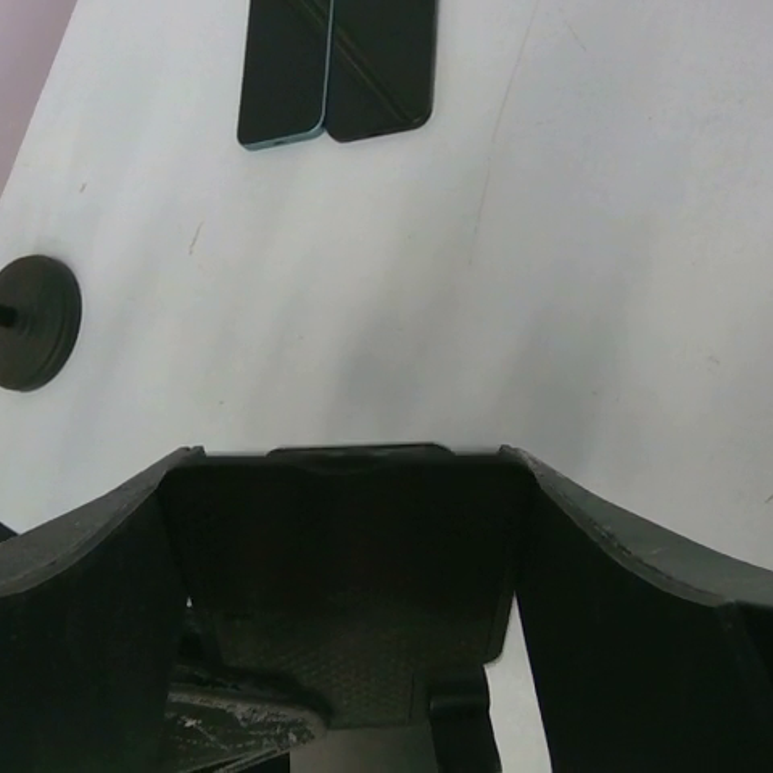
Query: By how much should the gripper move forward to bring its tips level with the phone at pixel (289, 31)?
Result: About 38.9 cm along the axis.
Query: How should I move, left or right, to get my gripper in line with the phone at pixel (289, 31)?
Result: My answer: left.
